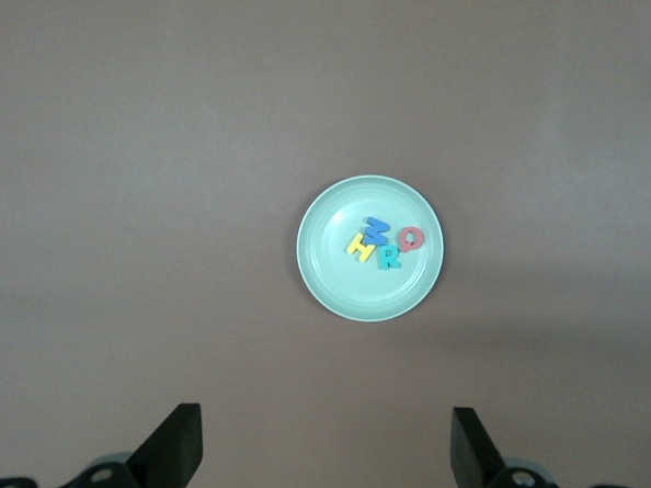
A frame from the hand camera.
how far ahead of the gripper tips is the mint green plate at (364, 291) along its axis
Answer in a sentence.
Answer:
The gripper's remaining advance to be level with the mint green plate at (364, 291) is 44.3 centimeters.
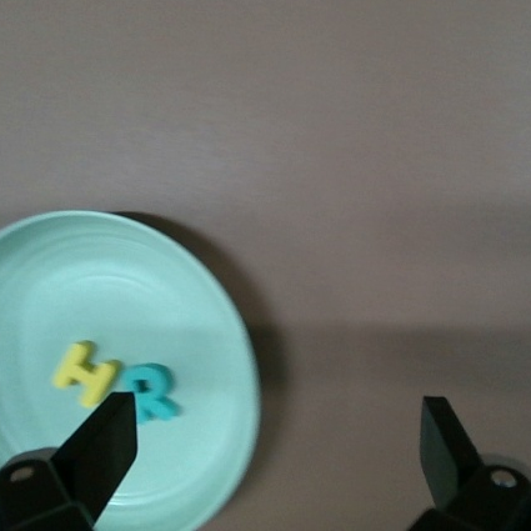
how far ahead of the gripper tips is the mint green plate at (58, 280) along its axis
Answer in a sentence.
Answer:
The gripper's remaining advance to be level with the mint green plate at (58, 280) is 13.1 centimeters.
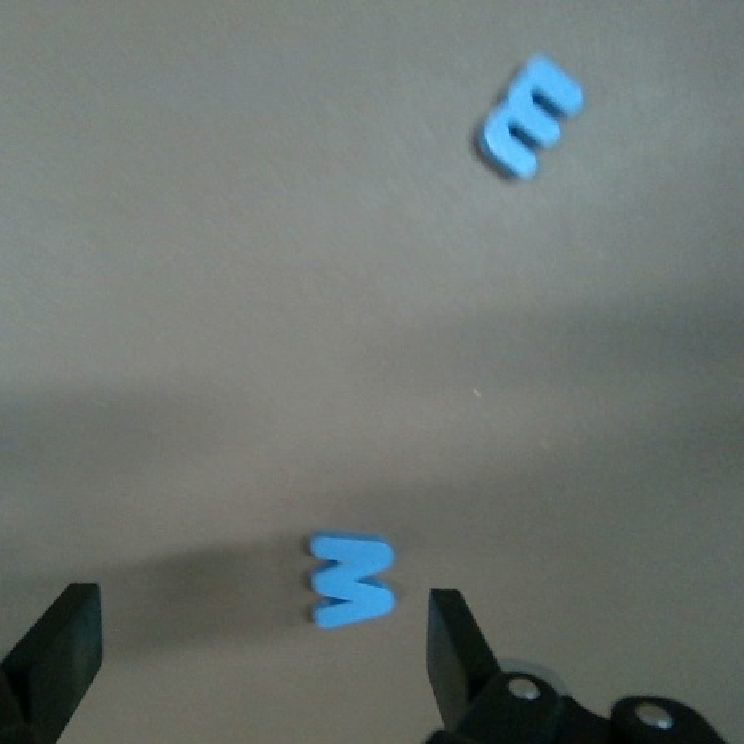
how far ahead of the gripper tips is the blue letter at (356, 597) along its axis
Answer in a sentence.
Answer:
The gripper's remaining advance to be level with the blue letter at (356, 597) is 7.7 centimeters.
